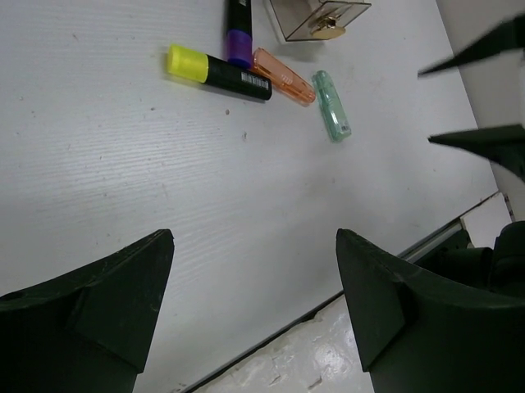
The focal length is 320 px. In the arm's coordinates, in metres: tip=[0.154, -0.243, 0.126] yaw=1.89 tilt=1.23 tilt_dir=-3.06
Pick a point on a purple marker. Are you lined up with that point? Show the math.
Purple marker: pixel (238, 42)
Going straight down, the gripper lands at: (169, 257)
Offset right in the image ≈ 0.044 m
Offset up in the image ≈ 0.204 m
Image right, in the arm's axes = (cos(yaw), sin(yaw)) = (cos(1.89), sin(1.89)) = (-0.314, 0.949)
Image up, in the arm's axes = (-sin(yaw), cos(yaw)) = (-0.949, -0.314)
Move = offset right * image right + offset up * image up = 0.044 * (-0.314, 0.949) + 0.204 * (-0.949, -0.314) = (-0.207, -0.022) m
Goal = tip + move = (0.154, -0.243) + (-0.207, -0.022) = (-0.053, -0.265) m
Distance to move = sqrt((-0.207)^2 + (-0.022)^2) = 0.208 m
Lined up (within 0.02 m)? 0.208 >= 0.02, so no
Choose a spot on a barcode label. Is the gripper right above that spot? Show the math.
Barcode label: pixel (247, 78)
Going straight down, the gripper lands at: (169, 257)
Offset right in the image ≈ 0.057 m
Offset up in the image ≈ 0.172 m
Image right, in the arm's axes = (cos(yaw), sin(yaw)) = (cos(1.89), sin(1.89)) = (-0.314, 0.949)
Image up, in the arm's axes = (-sin(yaw), cos(yaw)) = (-0.949, -0.314)
Move = offset right * image right + offset up * image up = 0.057 * (-0.314, 0.949) + 0.172 * (-0.949, -0.314) = (-0.181, 0.000) m
Goal = tip + move = (0.154, -0.243) + (-0.181, 0.000) = (-0.027, -0.243) m
Distance to move = sqrt((-0.181)^2 + 0.000^2) = 0.181 m
Lined up (within 0.02 m)? 0.181 >= 0.02, so no
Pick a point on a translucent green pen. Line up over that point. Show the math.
Translucent green pen: pixel (332, 110)
Going straight down, the gripper lands at: (169, 257)
Offset right in the image ≈ 0.173 m
Offset up in the image ≈ 0.177 m
Image right, in the arm's axes = (cos(yaw), sin(yaw)) = (cos(1.89), sin(1.89)) = (-0.314, 0.949)
Image up, in the arm's axes = (-sin(yaw), cos(yaw)) = (-0.949, -0.314)
Move = offset right * image right + offset up * image up = 0.173 * (-0.314, 0.949) + 0.177 * (-0.949, -0.314) = (-0.222, 0.109) m
Goal = tip + move = (0.154, -0.243) + (-0.222, 0.109) = (-0.068, -0.134) m
Distance to move = sqrt((-0.222)^2 + 0.109^2) = 0.247 m
Lined up before the move (within 0.02 m)? 0.247 >= 0.02, so no
